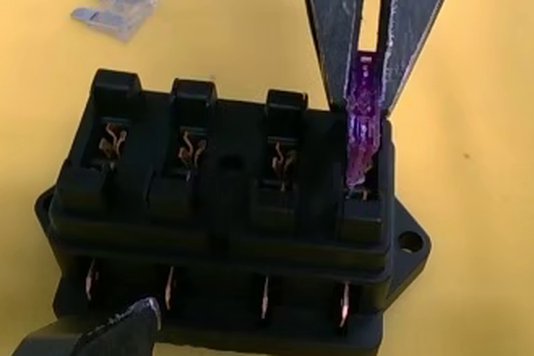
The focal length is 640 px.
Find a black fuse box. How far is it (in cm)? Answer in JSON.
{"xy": [200, 202], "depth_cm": 11.8}
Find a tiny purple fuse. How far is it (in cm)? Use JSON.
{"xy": [362, 96], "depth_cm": 10.4}
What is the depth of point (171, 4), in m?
0.183
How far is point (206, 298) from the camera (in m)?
0.129
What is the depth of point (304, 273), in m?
0.118
